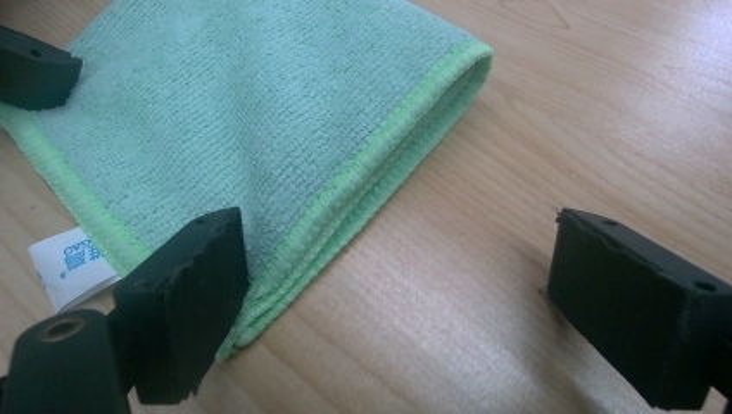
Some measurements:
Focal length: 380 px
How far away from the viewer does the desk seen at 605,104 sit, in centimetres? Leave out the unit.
13.1
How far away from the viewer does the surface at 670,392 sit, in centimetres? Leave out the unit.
6.1
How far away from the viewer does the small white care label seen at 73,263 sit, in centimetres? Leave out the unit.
9.8
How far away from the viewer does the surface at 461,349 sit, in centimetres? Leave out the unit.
9.3
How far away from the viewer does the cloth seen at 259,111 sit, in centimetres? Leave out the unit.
9.9
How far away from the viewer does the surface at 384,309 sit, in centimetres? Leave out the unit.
9.9
